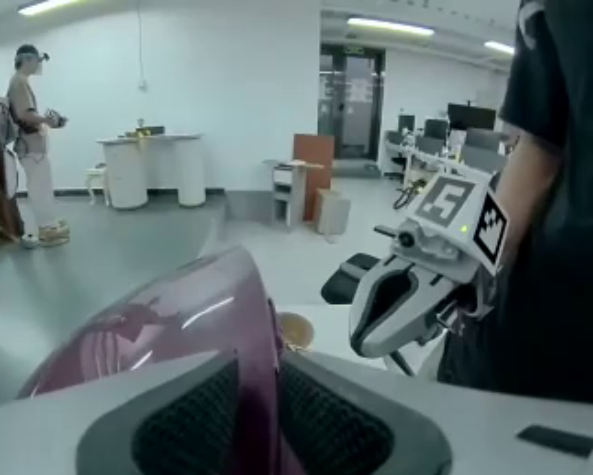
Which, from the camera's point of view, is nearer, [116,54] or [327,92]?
[116,54]

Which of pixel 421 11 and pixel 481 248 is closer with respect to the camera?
pixel 481 248

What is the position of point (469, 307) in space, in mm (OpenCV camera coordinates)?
(170, 69, 254)

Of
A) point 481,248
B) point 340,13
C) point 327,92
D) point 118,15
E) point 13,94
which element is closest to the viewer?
point 481,248

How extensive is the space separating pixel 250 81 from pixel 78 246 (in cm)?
237.4

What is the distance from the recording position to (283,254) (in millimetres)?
2453

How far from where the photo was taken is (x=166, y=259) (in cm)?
184.8

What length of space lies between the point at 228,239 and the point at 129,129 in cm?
177.9

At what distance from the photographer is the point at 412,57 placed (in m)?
4.469

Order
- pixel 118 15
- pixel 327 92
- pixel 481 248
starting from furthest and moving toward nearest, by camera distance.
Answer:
pixel 327 92, pixel 118 15, pixel 481 248

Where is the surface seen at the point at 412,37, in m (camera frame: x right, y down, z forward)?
(2.169, -3.491, 4.148)

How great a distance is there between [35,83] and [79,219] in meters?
1.964

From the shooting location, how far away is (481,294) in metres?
0.237

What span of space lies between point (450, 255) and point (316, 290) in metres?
1.805

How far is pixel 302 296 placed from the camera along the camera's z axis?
1947mm

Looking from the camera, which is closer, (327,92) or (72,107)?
(72,107)

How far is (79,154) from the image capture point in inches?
105.72

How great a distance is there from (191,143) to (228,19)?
1.446 meters

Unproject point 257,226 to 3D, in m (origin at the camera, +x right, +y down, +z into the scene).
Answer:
(-0.409, -0.117, 2.937)

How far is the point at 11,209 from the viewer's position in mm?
1699

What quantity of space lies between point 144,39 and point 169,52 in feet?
1.135

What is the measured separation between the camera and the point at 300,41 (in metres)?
2.599

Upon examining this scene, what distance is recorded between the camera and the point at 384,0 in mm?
3033
